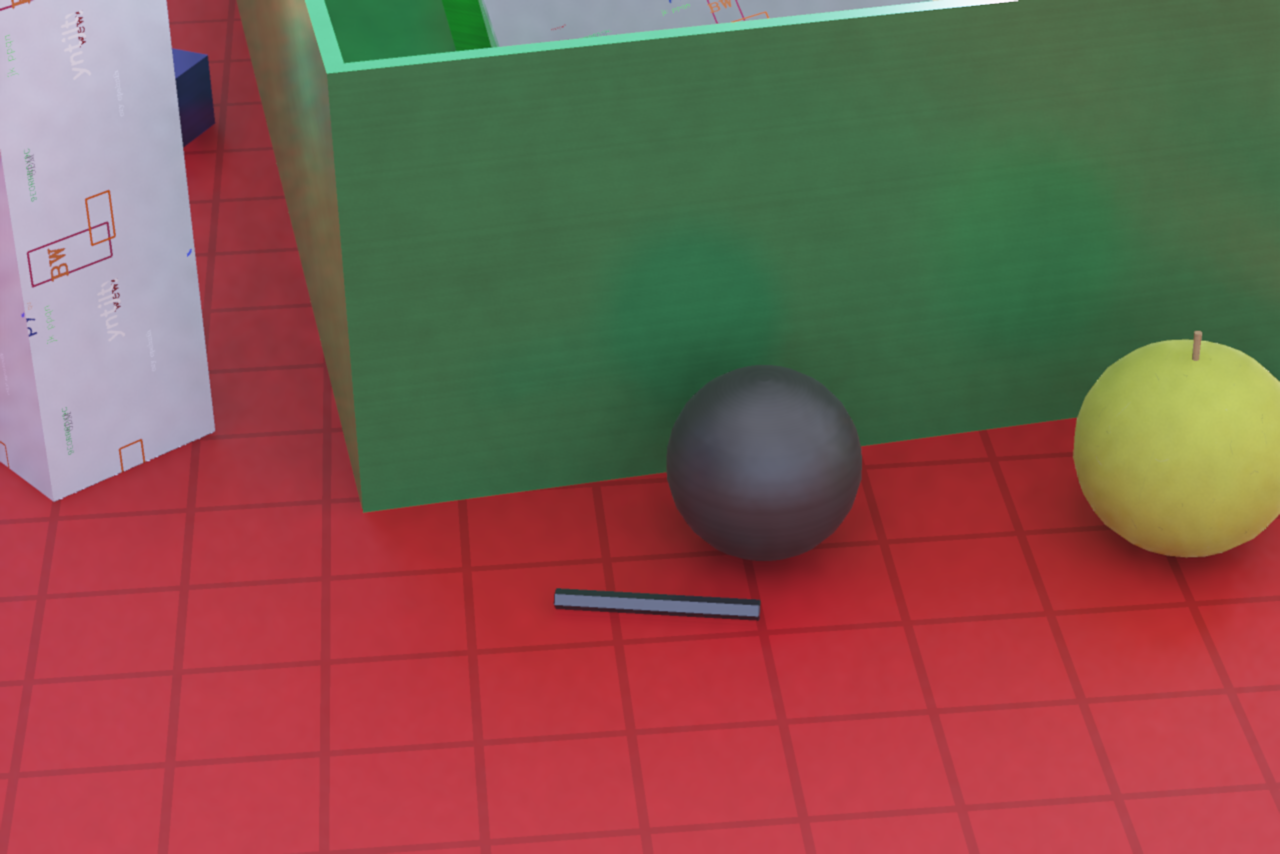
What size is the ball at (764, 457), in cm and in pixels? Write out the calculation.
True size ≈ 6.5 cm
Endpoints: (764, 365), (764, 560)
Size in pixels = 560 − 365 = 195 px
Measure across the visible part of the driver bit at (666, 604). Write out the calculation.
True size ≈ 6.9 cm
Endpoints: (554, 598), (760, 610)
Size in pixels = √((760 − 554)² + (610 − 598)²) = 206 px
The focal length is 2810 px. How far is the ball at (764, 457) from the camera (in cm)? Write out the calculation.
Depth = focal length × true size ÷ size in pixels = 2810 × 6.5 ÷ 195 = 93.7 cm
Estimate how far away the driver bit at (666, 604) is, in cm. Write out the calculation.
Depth = focal length × true size ÷ size in pixels = 2810 × 6.9 ÷ 206 = 94.1 cm
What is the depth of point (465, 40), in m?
1.085
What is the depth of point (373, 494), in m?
0.993
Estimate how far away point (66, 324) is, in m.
0.977
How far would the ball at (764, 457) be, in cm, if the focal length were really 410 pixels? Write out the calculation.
Depth = focal length × true size ÷ size in pixels = 410 × 6.5 ÷ 195 = 13.7 cm
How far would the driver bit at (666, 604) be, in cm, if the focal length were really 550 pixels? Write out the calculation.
Depth = focal length × true size ÷ size in pixels = 550 × 6.9 ÷ 206 = 18.4 cm
